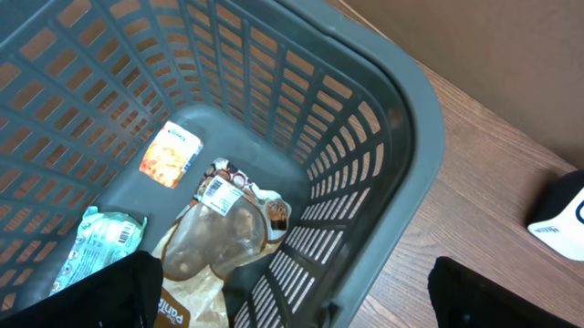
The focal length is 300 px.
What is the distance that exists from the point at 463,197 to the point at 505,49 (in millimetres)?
229

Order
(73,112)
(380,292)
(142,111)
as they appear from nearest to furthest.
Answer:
1. (73,112)
2. (142,111)
3. (380,292)

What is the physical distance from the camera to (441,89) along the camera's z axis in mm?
513

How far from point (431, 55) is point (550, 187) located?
0.976 ft

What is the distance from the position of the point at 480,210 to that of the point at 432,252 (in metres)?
0.109

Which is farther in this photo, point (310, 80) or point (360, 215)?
point (310, 80)

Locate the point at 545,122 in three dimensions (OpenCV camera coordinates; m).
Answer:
(0.414, -0.070, 0.481)

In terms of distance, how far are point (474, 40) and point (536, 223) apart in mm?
295

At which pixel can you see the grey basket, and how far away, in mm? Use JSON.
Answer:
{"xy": [401, 119], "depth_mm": 191}

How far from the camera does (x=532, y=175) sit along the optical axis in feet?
1.606

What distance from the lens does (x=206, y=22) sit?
261mm

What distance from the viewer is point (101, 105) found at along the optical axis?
29.9 centimetres

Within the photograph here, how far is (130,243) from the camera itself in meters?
0.364

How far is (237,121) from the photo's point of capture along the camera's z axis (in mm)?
424

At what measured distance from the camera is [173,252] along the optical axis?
14.40 inches

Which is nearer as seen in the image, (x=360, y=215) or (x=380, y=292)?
(x=360, y=215)

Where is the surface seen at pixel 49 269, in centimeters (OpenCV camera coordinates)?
(-30.0, 12.9, 36.1)

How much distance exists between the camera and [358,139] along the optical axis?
25.5cm
